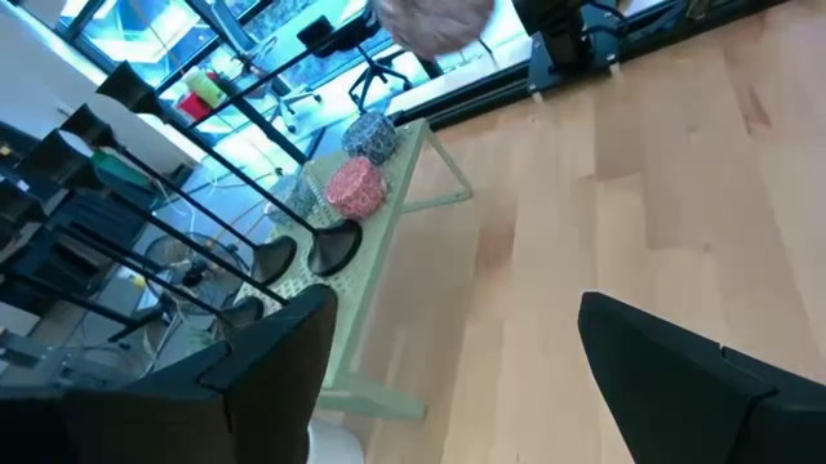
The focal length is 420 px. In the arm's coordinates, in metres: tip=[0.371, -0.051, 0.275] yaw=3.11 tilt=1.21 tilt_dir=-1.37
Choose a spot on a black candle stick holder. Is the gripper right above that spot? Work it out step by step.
Black candle stick holder: pixel (337, 239)
Going straight down, the gripper lands: below the picture
Gap right in the picture ≈ -0.187 m
Gap up in the picture ≈ 0.236 m
Picture right, in the arm's axes = (cos(yaw), sin(yaw)) = (cos(3.11), sin(3.11)) = (-1.000, 0.032)
Picture up, in the arm's axes = (-sin(yaw), cos(yaw)) = (-0.032, -1.000)
Move = gap right × picture right + gap up × picture up = -0.187 × (-1.000, 0.032) + 0.236 × (-0.032, -1.000) = (0.179, -0.242) m
Goal = tip + move = (0.371, -0.051) + (0.179, -0.242) = (0.550, -0.293) m
Distance to move = √(0.179² + (-0.242)²) = 0.301 m
Lined up (within 0.02 m)? 0.301 ≥ 0.02, so no
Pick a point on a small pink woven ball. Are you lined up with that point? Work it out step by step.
Small pink woven ball: pixel (356, 188)
Going straight down, the gripper lands: below the picture
Gap right in the picture ≈ -0.146 m
Gap up in the picture ≈ 0.264 m
Picture right, in the arm's axes = (cos(yaw), sin(yaw)) = (cos(3.11), sin(3.11)) = (-1.000, 0.032)
Picture up, in the arm's axes = (-sin(yaw), cos(yaw)) = (-0.032, -1.000)
Move = gap right × picture right + gap up × picture up = -0.146 × (-1.000, 0.032) + 0.264 × (-0.032, -1.000) = (0.138, -0.269) m
Goal = tip + move = (0.371, -0.051) + (0.138, -0.269) = (0.509, -0.320) m
Distance to move = √(0.138² + (-0.269)²) = 0.302 m
Lined up (within 0.02 m)? 0.302 ≥ 0.02, so no
